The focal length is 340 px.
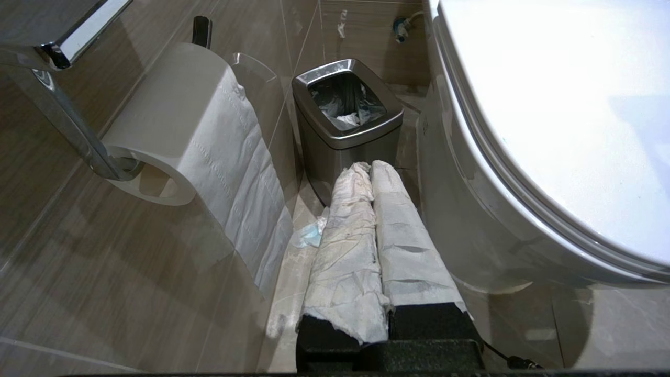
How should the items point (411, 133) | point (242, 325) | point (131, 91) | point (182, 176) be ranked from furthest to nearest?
point (411, 133) → point (242, 325) → point (131, 91) → point (182, 176)

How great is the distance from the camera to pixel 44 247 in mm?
223

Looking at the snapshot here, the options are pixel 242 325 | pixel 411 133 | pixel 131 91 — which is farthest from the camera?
pixel 411 133

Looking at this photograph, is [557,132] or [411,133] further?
[411,133]

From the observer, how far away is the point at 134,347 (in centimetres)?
32.2

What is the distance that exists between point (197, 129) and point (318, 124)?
0.450 m

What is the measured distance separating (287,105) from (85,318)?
55.7 cm

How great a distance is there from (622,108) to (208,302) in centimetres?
59.0

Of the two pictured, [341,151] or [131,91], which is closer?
[131,91]

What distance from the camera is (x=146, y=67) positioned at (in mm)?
299

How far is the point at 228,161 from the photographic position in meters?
0.262

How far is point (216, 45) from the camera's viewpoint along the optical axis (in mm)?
400

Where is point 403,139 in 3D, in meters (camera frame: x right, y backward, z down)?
(0.211, -1.038, -0.168)

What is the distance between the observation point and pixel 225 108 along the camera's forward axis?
25.1 cm

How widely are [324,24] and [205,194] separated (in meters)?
0.922

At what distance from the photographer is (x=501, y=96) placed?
0.437m

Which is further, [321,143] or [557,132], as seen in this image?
[321,143]

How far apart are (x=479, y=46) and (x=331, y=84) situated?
36.3 centimetres

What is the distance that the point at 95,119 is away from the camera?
0.255m

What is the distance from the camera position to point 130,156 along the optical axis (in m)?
0.216

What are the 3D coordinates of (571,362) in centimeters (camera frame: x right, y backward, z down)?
(43.4, -61.2, 30.8)

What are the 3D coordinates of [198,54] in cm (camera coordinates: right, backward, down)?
(-10.0, -24.6, -10.2)

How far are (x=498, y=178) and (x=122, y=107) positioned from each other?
1.327 ft
